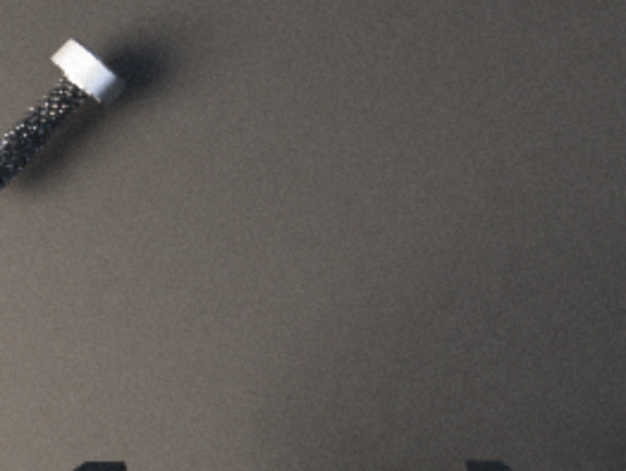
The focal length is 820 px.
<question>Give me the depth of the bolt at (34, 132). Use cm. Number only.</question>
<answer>17.5</answer>
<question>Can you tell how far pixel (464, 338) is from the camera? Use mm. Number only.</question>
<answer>174</answer>
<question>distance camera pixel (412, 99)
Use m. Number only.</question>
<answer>0.182</answer>
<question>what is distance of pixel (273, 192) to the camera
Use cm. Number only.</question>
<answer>18.1</answer>
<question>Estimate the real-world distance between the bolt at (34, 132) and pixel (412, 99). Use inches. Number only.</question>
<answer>3.2</answer>
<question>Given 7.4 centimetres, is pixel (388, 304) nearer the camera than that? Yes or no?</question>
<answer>no</answer>
